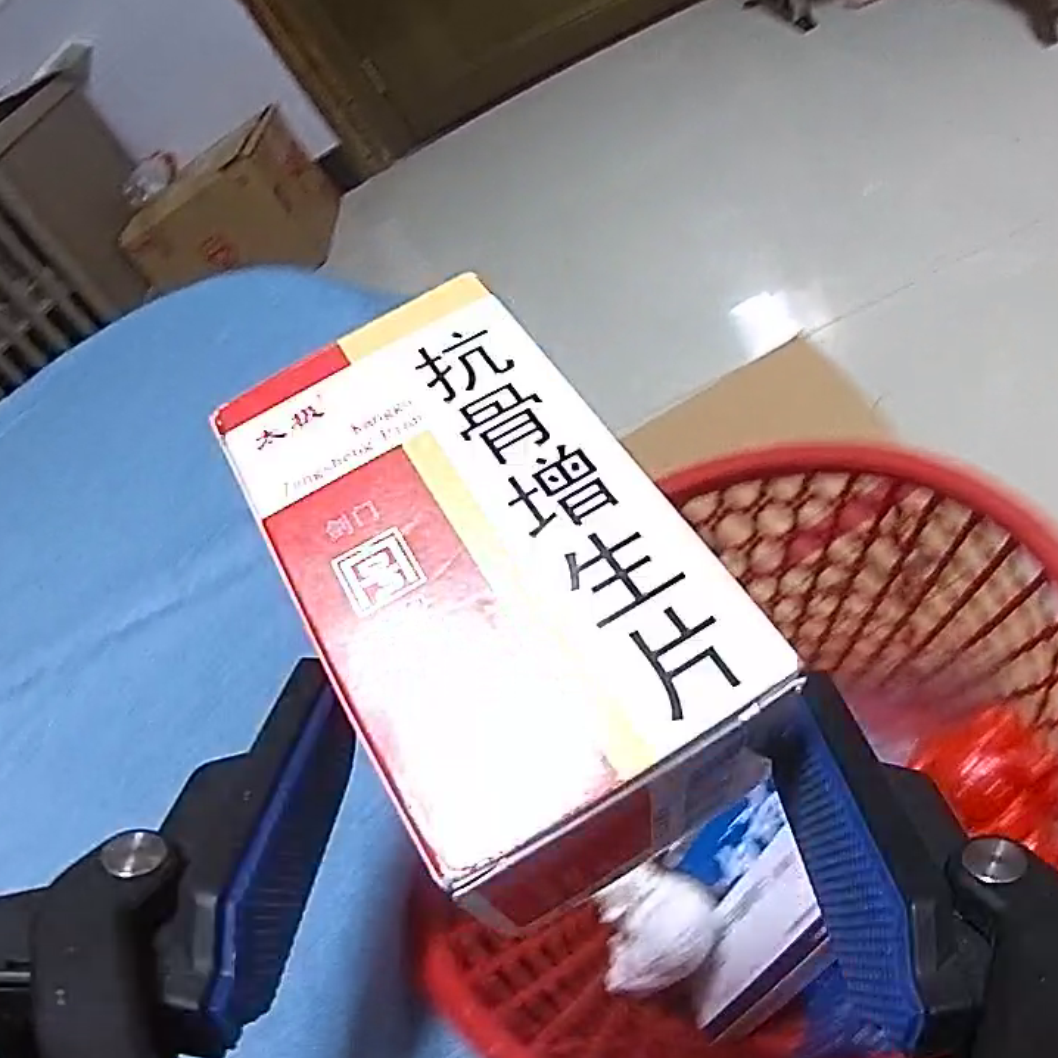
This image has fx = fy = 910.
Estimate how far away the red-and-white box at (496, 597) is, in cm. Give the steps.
True span ≈ 4.5 cm
Edges: (337, 685), (669, 504)
Span in pixels = √((669 − 337)² + (685 − 504)²) = 378 px
Depth = focal length × true span ÷ span in pixels = 910 × 4.5 ÷ 378 = 10.8 cm
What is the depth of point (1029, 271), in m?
1.110
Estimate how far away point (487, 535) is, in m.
0.110
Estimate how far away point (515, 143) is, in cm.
228.9
